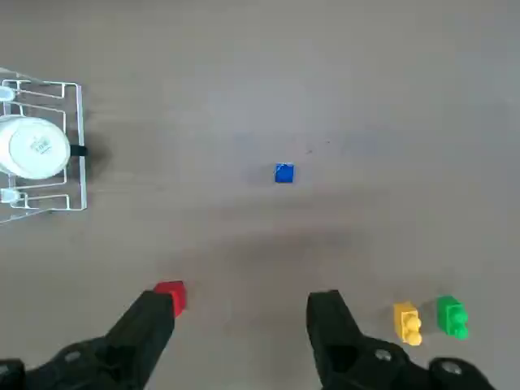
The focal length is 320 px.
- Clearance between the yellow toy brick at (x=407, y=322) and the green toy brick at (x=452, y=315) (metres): 0.048 meters
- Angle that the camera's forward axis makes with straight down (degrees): 7°
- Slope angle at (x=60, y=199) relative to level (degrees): 2°
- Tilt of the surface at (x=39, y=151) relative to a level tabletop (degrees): 58°
